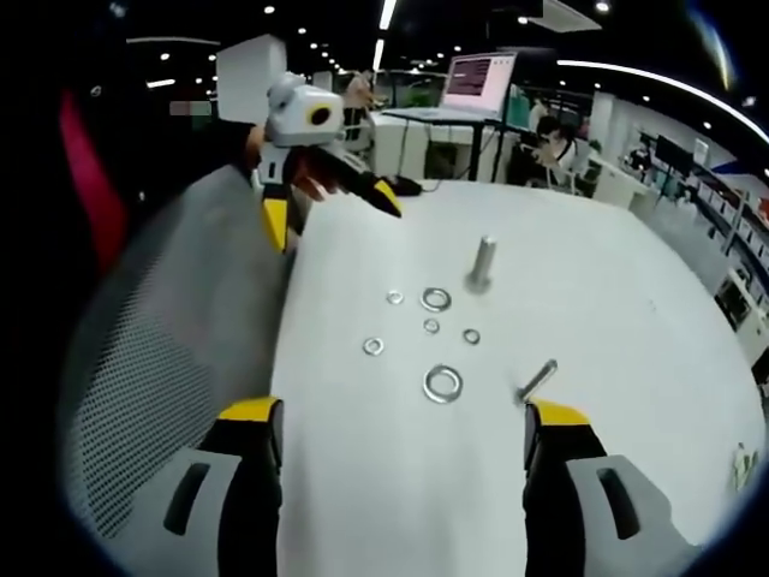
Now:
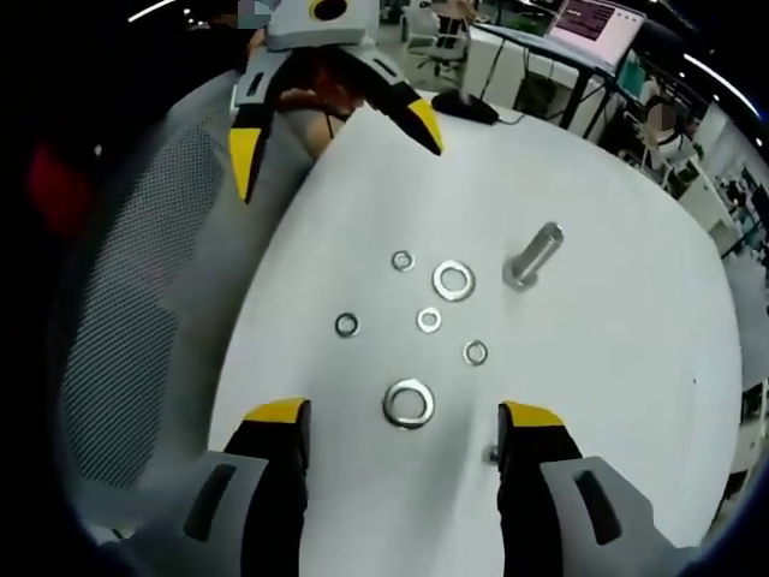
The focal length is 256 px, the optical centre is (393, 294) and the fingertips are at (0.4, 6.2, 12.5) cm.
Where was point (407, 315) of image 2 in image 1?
[413, 328]
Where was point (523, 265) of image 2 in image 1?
[477, 273]
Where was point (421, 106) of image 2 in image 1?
[382, 185]
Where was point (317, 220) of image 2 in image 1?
[318, 285]
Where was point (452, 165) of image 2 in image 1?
[405, 227]
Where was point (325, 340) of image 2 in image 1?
[358, 360]
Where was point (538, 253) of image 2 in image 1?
[484, 260]
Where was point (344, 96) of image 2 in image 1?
[314, 189]
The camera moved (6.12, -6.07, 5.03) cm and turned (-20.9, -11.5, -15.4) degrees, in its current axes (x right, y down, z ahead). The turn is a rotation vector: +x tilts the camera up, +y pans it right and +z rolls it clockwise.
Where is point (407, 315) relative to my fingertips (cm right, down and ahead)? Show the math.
Match in image 1: (413, 328)
Lens distortion: small
Corrected for the turn = (413, 328) rotated by (20.9, 11.5, 15.4) degrees = (469, 245)
Shift in y = 245 - 315 = -70 px
Pixels from centre = 245 - 294 = -49 px
Depth = (focal length × move down - pixels from centre × move ahead) / shift = (256 × (-6.07) - (-49) × 5.03) / (-70) = (-1553.92 - (-246.47)) / (-70) = -1307.45 / (-70) = 18.7 cm
Right of the camera = (x - centre x) × depth / focal length = (407 - 393) × 18.7 / 256 = 1.0 cm
Down from the camera = (y - centre y) × depth / focal length = (315 - 294) × 18.7 / 256 = 1.5 cm
Offset = (right, down, depth) - fingertips = (1.0, 1.5, 18.7) - (0.4, 6.2, 12.5) = (0.6, -4.7, 6.2) cm
Between the fingers? no
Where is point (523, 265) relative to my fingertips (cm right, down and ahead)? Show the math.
Match in image 1: (477, 273)
Lens distortion: small
Corrected for the turn = (477, 273) rotated by (20.9, 11.5, 15.4) degrees = (567, 202)
Shift in y = 202 - 265 = -63 px
Pixels from centre = 202 - 294 = -92 px
Depth = (focal length × move down - pixels from centre × move ahead) / shift = (256 × (-6.07) - (-92) × 5.03) / (-63) = (-1553.92 - (-462.76)) / (-63) = -1091.16 / (-63) = 17.3 cm
Right of the camera ≈ 9.7 cm
Down from the camera ≈ -2.2 cm
Offset = (right, down, depth) - fingertips = (9.7, -2.2, 17.3) - (0.4, 6.2, 12.5) = (9.3, -8.4, 4.8) cm
Between the fingers? no
